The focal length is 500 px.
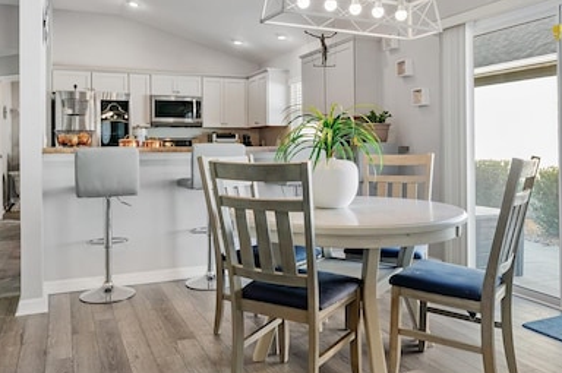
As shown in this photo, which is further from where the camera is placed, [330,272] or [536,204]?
[536,204]

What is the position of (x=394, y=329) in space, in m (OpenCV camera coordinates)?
(0.50, 0.63, 2.32)

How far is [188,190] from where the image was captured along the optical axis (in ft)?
13.3

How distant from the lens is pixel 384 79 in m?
4.79

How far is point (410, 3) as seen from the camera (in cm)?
292

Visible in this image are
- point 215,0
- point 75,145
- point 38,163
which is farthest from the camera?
point 215,0

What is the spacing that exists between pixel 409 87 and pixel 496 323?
275 centimetres

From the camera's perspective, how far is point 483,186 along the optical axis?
4052 millimetres

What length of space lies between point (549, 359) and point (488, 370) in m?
0.74

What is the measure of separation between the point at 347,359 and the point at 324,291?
25.3 inches

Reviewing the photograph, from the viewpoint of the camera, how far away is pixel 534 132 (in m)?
3.59

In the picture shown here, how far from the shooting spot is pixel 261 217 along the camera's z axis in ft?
6.18

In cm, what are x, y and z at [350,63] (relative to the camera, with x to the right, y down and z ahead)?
(67, -120, 477)

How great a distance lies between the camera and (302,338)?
2815 millimetres

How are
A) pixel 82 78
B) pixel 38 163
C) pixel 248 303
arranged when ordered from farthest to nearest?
pixel 82 78
pixel 38 163
pixel 248 303

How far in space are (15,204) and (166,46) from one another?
3.50 meters

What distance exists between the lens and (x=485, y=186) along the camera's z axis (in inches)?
159

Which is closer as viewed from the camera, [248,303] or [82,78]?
[248,303]

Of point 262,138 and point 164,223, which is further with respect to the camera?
point 262,138

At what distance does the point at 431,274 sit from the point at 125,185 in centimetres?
206

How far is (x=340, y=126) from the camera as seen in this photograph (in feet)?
7.89

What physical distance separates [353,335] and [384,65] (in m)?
3.16

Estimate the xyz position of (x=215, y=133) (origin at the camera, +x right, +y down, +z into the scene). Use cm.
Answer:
(-98, -80, 744)
